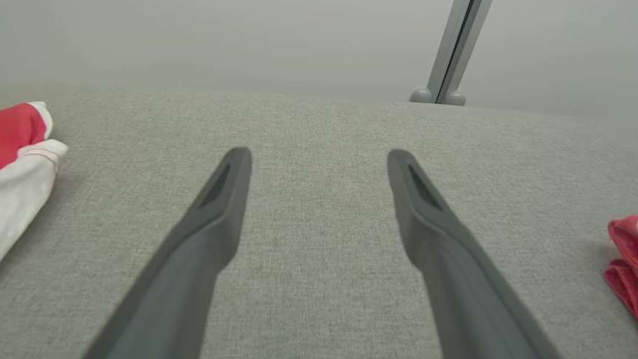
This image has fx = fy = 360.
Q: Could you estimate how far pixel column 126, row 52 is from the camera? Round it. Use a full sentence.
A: The depth of pixel column 126, row 52 is 64 cm.
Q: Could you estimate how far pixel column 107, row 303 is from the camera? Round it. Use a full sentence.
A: The depth of pixel column 107, row 303 is 19 cm.
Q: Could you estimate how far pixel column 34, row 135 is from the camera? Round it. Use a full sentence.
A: The depth of pixel column 34, row 135 is 25 cm.
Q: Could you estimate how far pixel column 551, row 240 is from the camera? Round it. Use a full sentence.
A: The depth of pixel column 551, row 240 is 24 cm.
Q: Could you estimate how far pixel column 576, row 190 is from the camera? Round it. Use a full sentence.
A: The depth of pixel column 576, row 190 is 29 cm.
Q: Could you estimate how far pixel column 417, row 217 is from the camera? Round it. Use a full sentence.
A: The depth of pixel column 417, row 217 is 8 cm.
